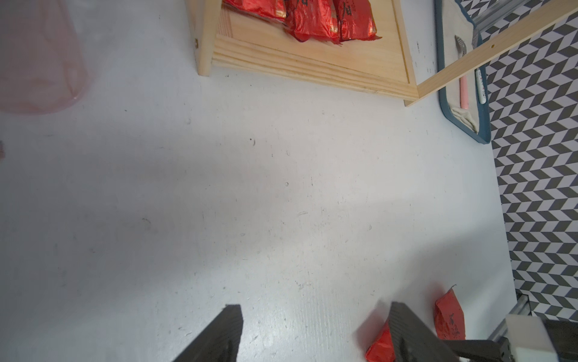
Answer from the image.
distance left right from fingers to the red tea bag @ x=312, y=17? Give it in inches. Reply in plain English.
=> 0.2 inches to the right or so.
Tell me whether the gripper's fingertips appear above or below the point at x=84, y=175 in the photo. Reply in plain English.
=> In the photo, the gripper's fingertips are below the point at x=84, y=175.
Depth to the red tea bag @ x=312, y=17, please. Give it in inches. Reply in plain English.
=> Roughly 7.4 inches from the viewpoint.
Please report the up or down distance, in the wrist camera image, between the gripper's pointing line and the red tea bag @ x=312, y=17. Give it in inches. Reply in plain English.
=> Go 5.6 inches up.
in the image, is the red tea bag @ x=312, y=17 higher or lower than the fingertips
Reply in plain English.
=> In the image, the red tea bag @ x=312, y=17 appears higher than the fingertips.
